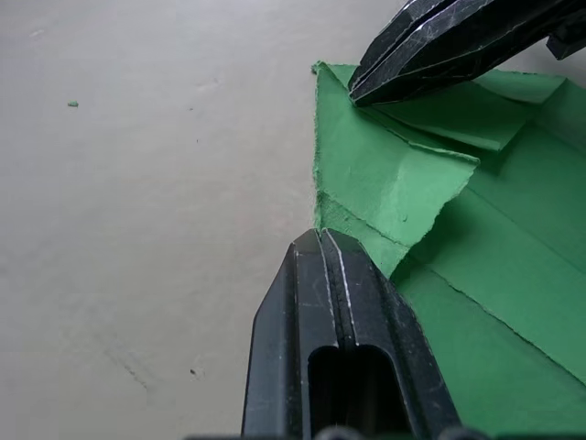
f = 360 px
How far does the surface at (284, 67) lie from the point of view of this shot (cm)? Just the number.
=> 13.3
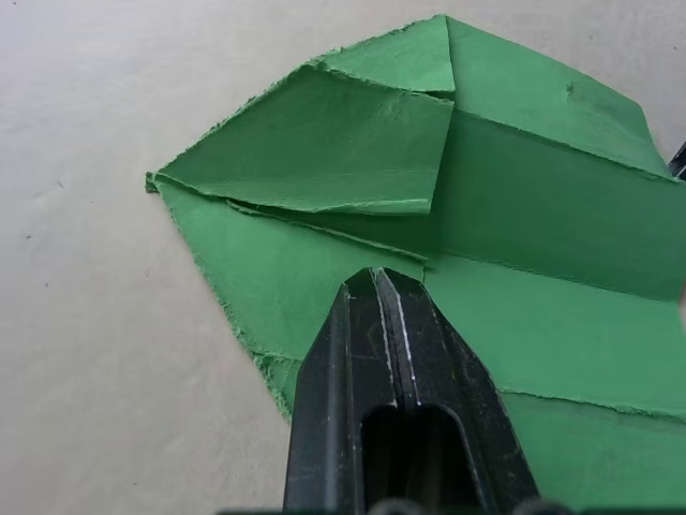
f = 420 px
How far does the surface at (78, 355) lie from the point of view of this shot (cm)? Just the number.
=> 8.7
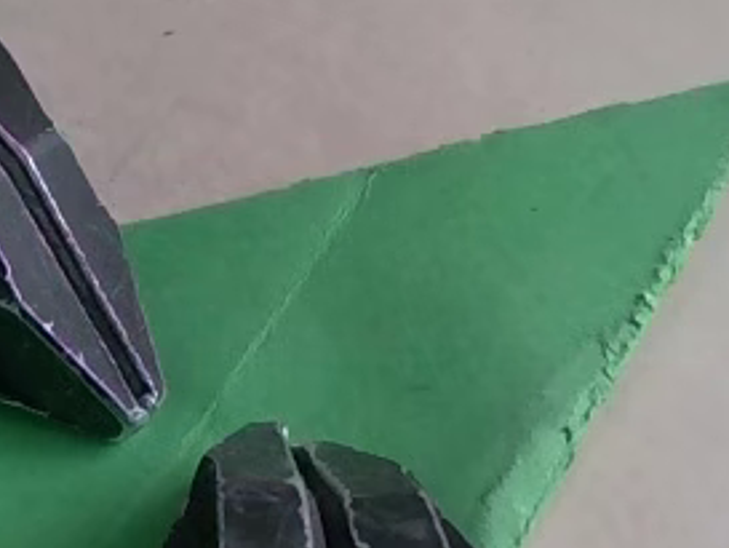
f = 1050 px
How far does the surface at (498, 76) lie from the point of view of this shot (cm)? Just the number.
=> 15.5
